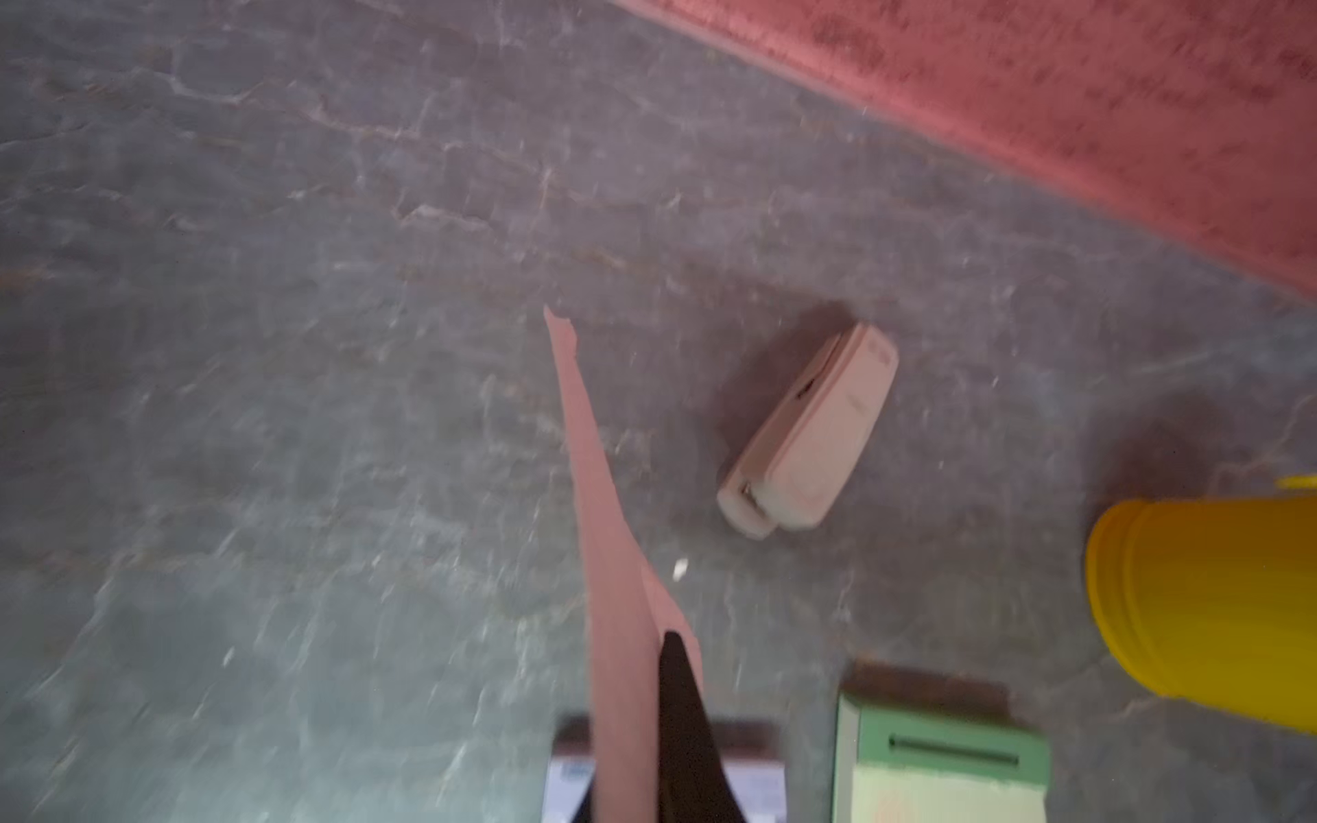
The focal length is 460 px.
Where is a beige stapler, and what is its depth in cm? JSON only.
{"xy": [784, 481], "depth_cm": 17.6}
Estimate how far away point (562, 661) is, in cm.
18.8
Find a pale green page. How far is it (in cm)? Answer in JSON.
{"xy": [898, 795], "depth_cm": 18.8}
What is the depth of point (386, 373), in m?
0.201
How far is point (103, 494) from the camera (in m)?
0.171
